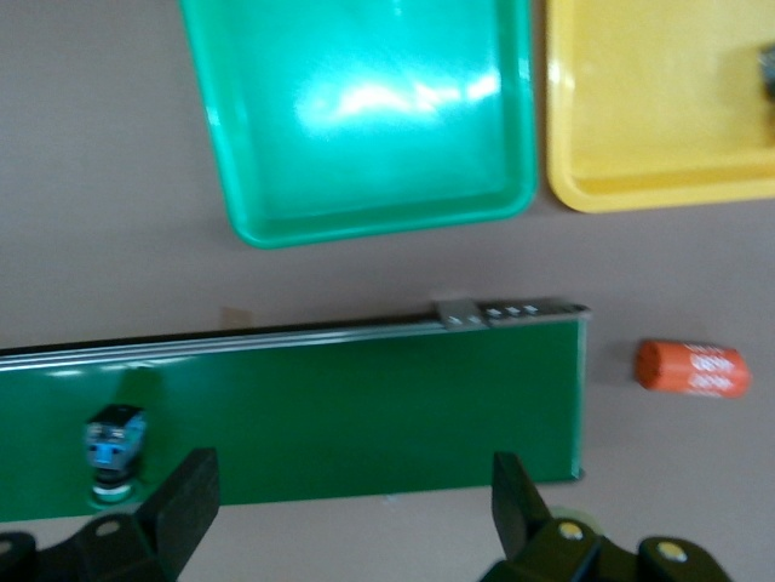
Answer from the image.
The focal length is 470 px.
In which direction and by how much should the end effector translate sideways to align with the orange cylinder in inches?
10.2 inches to the right
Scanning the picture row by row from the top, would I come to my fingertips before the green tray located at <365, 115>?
no
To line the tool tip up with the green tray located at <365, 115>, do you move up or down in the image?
up
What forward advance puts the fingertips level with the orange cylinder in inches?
roughly 9.5 inches
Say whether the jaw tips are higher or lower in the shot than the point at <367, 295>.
lower
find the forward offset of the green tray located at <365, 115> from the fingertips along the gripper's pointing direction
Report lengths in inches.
roughly 9.5 inches
